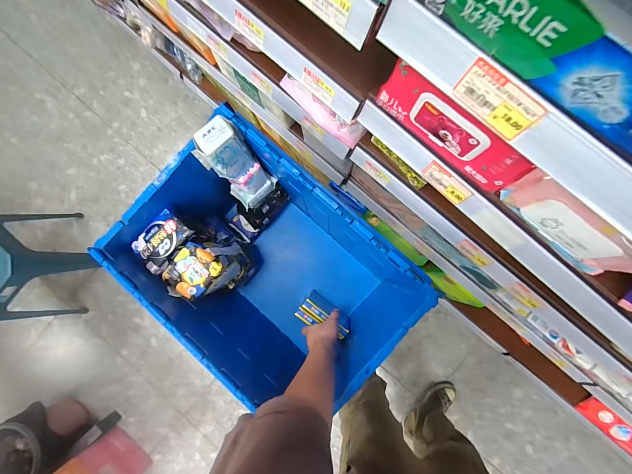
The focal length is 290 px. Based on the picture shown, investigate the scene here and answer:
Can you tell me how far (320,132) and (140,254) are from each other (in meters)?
0.493

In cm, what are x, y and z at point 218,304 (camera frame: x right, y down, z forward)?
(-25.6, 17.7, 75.3)

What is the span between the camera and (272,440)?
33.6cm

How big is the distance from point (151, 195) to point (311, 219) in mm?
461

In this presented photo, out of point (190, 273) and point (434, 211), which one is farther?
point (190, 273)

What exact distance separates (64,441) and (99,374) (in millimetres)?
284

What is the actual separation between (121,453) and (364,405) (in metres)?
1.378

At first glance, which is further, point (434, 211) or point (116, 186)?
point (116, 186)

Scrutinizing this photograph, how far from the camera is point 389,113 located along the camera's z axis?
1.303 ft

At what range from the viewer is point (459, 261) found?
32.38 inches

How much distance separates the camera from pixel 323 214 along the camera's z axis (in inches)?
36.38

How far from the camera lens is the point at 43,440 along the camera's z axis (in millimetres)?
1292

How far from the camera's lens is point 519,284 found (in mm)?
563

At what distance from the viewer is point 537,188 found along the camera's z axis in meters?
0.337

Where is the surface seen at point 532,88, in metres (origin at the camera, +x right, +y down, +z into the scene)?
(0.171, -0.117, 0.227)

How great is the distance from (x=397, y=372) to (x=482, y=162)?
1.301 metres

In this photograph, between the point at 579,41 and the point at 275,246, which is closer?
the point at 579,41

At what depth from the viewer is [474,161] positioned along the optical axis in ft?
1.182

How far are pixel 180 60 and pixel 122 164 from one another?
646 millimetres

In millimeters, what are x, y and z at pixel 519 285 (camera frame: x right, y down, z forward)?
(400, 94, 564)

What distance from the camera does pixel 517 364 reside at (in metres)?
1.232

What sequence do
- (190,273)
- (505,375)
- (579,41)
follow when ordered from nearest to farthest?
1. (579,41)
2. (190,273)
3. (505,375)

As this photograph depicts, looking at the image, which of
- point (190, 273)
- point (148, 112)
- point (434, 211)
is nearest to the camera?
point (434, 211)
